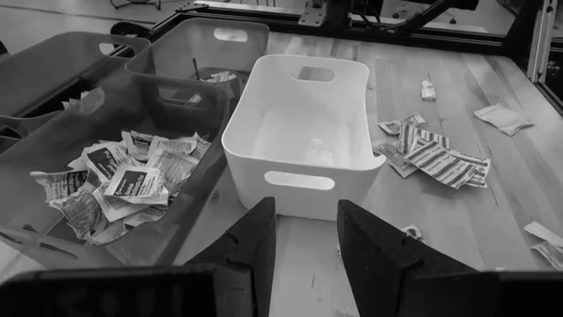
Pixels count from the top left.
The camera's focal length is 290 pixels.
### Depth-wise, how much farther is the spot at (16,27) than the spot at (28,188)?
266.0 cm more distance.

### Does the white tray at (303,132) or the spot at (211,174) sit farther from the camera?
The white tray at (303,132).

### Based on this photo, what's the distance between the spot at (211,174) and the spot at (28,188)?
15.3 cm

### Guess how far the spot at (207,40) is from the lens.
Roughly 47.6 cm.

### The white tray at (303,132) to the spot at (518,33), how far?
About 51.6 cm.

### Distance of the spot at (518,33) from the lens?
Depth: 55.4 cm.

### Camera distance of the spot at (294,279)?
About 23.9 cm.

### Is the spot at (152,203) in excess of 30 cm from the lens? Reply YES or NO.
NO

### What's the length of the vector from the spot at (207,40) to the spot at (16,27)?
Estimated: 374.4 cm.

